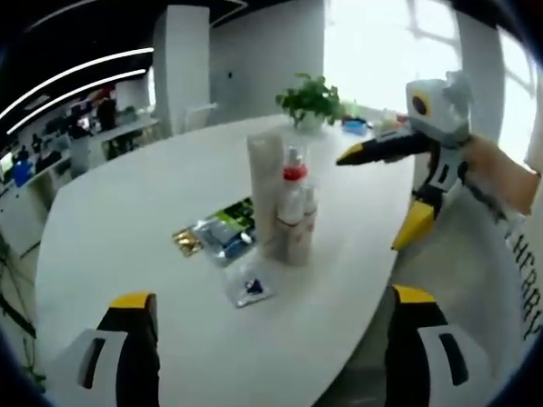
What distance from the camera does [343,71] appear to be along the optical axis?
6.145 ft

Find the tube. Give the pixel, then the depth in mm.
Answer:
[266,190], 231 mm

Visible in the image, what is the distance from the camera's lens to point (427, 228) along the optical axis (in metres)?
0.131

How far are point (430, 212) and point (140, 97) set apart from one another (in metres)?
5.277

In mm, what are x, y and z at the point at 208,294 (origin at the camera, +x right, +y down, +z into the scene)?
(-87, 127, 238)

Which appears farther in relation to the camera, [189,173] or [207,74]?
[207,74]

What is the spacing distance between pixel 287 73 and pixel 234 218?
2.732m

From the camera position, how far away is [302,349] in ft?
0.577

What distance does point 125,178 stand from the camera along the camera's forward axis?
0.556m

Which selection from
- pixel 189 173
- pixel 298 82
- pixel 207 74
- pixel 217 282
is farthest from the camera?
pixel 207 74

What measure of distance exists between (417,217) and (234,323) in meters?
0.232

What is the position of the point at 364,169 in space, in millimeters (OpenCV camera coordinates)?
(318, -117, 602)

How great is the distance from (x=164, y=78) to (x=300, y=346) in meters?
3.105

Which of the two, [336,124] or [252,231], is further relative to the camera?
[336,124]

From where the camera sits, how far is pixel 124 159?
74.8 cm

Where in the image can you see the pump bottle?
[289, 190]

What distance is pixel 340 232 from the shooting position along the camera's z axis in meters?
0.348

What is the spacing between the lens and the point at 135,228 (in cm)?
34.1

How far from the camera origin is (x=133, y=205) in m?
0.413
